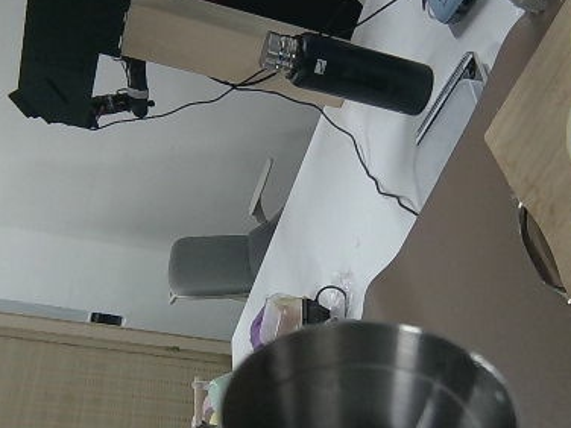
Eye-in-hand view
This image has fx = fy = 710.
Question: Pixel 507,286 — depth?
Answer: about 51.4 cm

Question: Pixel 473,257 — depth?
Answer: about 56.7 cm

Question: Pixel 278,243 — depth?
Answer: about 150.8 cm

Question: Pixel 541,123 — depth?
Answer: about 48.7 cm

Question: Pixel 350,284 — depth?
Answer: about 109.2 cm

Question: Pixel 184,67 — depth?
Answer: about 121.3 cm

